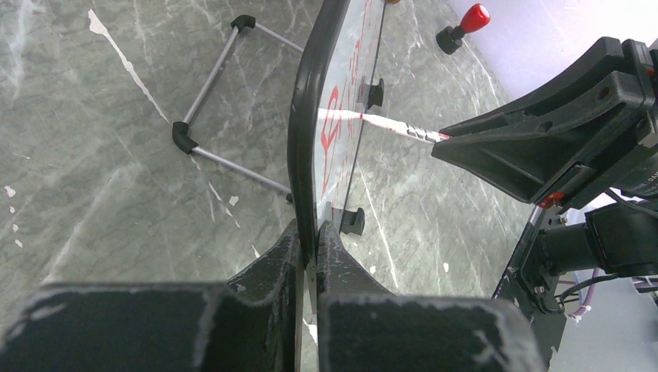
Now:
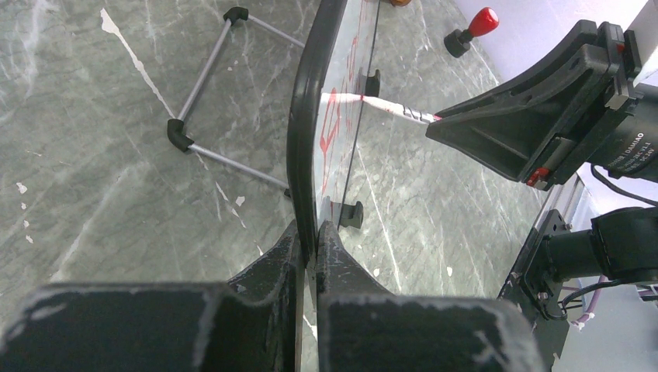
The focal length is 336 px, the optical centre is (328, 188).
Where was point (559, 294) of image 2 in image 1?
[555, 287]
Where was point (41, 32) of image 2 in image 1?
[28, 34]
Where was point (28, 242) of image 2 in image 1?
[17, 247]
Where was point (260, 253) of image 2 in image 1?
[255, 253]
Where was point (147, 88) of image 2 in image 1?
[137, 89]
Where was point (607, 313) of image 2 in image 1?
[603, 305]
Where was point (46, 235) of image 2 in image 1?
[35, 239]
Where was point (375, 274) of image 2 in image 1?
[372, 272]
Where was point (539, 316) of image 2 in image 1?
[536, 310]
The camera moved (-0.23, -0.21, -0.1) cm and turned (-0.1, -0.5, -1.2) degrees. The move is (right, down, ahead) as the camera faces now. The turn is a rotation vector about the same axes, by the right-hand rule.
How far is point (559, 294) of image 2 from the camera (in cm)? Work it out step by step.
Match in image 1: (555, 287)
Lens distortion: small
Corrected for the turn = (555, 287) rotated by (0.1, 0.5, 1.2) degrees = (557, 292)
Shift in x = 557 − 559 = -2 px, too small to triangulate
Depth ≈ 46.9 cm
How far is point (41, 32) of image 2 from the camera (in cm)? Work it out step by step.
Match in image 1: (28, 34)
Lens distortion: small
Corrected for the turn = (28, 34) rotated by (0.1, 0.5, 1.2) degrees = (36, 28)
Shift in x = 36 − 41 = -5 px, too small to triangulate
Depth ≈ 22.0 cm
